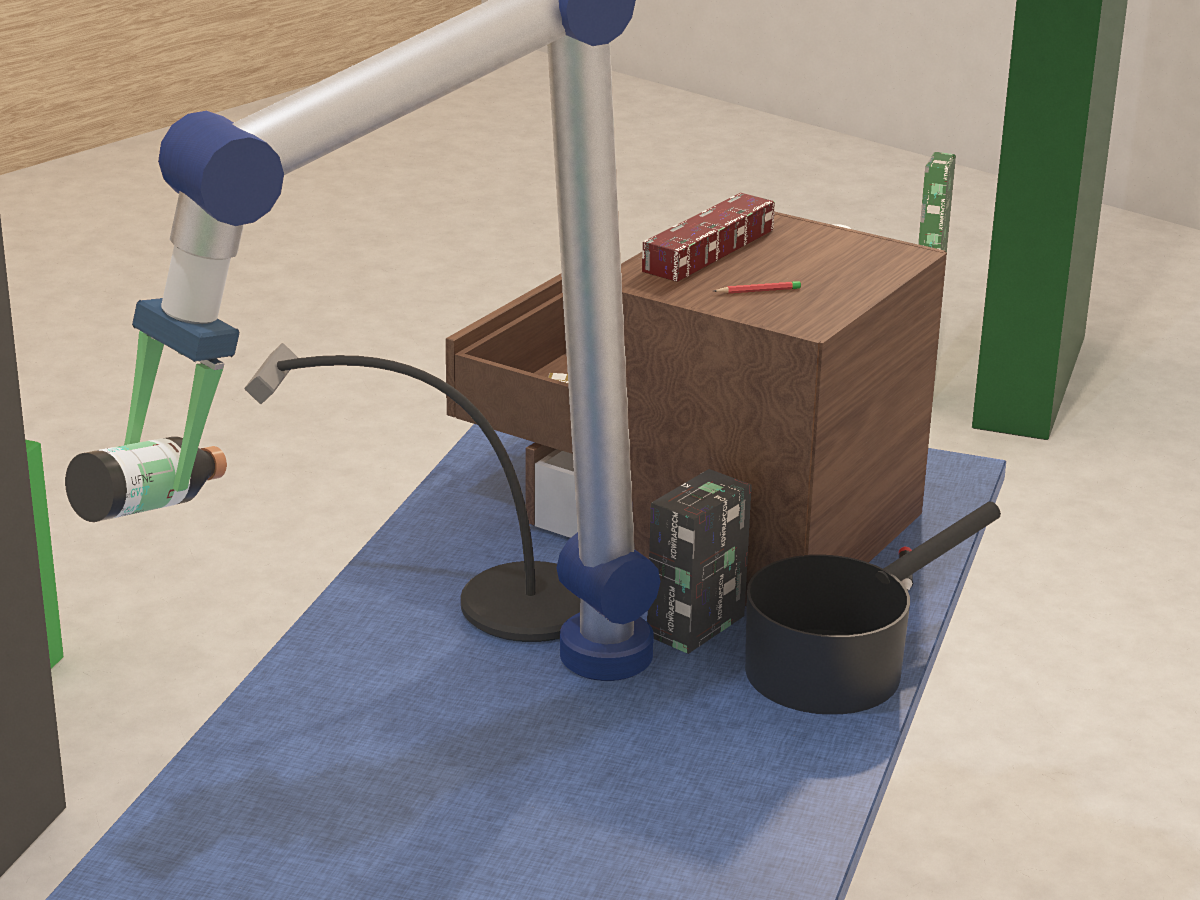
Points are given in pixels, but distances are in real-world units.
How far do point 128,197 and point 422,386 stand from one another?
4.642 feet

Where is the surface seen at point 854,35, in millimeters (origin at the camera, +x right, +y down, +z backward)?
(715, -1164, -6162)

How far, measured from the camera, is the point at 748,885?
2008 millimetres

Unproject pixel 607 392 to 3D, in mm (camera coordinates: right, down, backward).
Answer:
(7, -57, -2169)

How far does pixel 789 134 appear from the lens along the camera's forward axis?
6.28m

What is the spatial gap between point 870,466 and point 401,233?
10.534ft

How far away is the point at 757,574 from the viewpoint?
2.33 metres

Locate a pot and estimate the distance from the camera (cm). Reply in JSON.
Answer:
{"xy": [837, 610], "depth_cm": 239.0}

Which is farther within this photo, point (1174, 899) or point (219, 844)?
point (1174, 899)

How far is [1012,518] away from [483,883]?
2.42m

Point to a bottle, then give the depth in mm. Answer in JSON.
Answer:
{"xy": [136, 478], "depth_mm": 1880}

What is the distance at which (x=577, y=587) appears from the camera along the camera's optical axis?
2291 mm

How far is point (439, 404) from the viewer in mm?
4643

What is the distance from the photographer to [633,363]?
94.91 inches

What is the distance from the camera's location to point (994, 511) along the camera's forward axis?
2.41 m

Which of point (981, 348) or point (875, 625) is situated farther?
point (981, 348)

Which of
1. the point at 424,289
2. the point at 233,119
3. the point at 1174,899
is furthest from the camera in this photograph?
the point at 233,119

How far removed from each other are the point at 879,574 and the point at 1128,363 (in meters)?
2.72

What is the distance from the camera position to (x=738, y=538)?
2.37m
